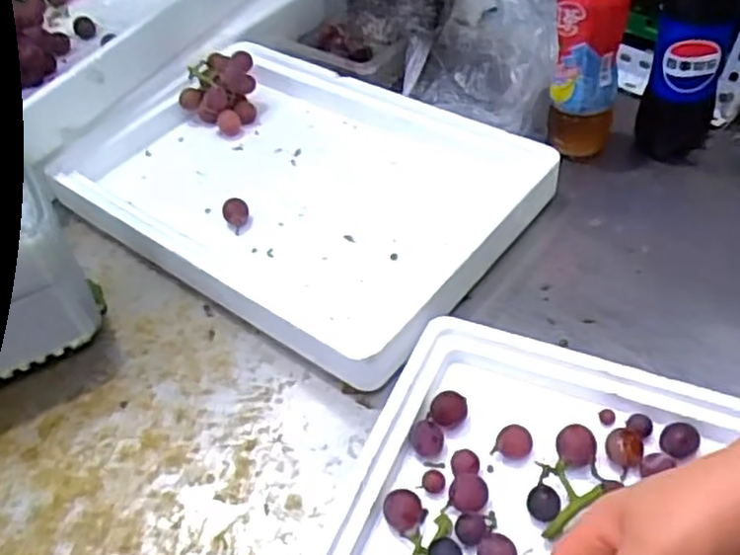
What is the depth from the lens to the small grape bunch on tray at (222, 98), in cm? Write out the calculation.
Opposite edges: (235, 52), (235, 136)
True size across the view ≈ 9.5 cm
Size in pixels = 136 - 52 = 84 px
Focal length ≈ 710 px
Distance from the camera = focal length · true size / size in pixels = 710 · 9.5 / 84 = 80.3 cm
